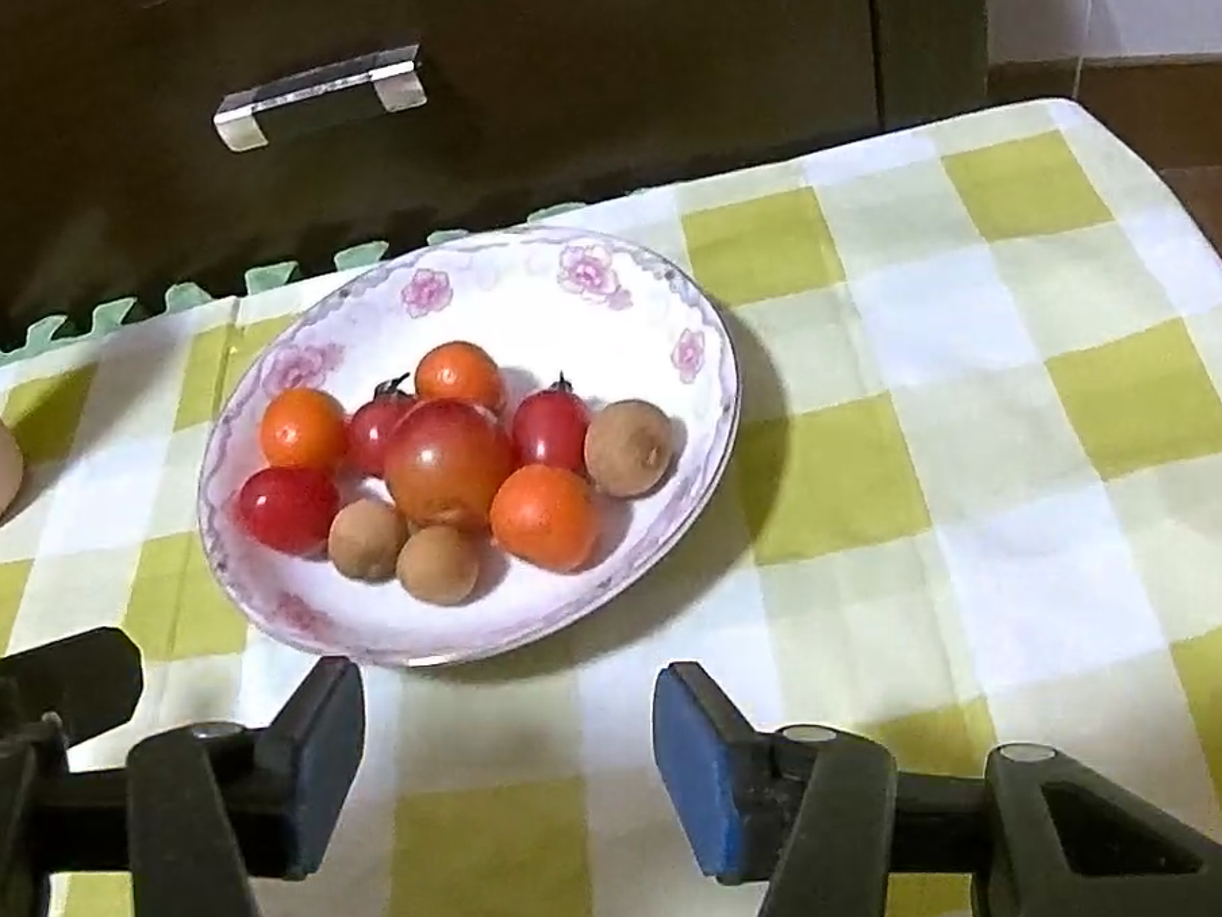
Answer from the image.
In image terms, the vertical direction the flowered plate at column 604, row 313 must move to reach the orange fruit at column 545, row 514 is down.
Which way the brownish round fruit at column 627, row 441 moves to reach the metal handle, left or right in the image: left.
compared to the metal handle, the flowered plate at column 604, row 313 is more to the right in this shot.
To get to the spot where the metal handle at column 364, row 87 is, the orange fruit at column 545, row 514 should go, by the camera's axes, 66 mm left, 160 mm up and 91 mm forward.
Along the image's vertical axis, the metal handle is displaced from the brownish round fruit at column 627, row 441 in this direction: up.
